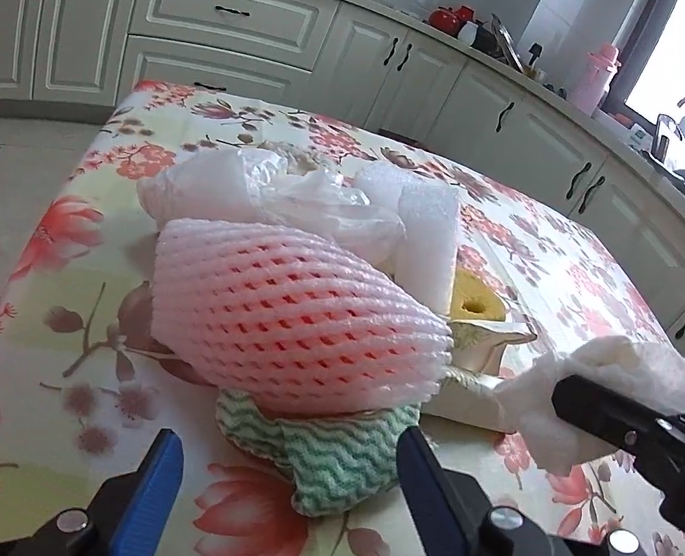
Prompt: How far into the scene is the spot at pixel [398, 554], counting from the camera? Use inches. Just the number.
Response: 6.1

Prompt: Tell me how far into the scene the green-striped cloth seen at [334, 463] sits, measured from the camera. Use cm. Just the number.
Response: 14.1

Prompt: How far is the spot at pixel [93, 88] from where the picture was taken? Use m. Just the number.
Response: 1.359

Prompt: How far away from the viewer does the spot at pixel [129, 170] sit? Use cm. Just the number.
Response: 27.7

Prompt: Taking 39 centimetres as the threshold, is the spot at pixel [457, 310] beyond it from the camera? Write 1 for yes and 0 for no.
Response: 0

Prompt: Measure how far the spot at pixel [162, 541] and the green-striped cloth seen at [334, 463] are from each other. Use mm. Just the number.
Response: 70

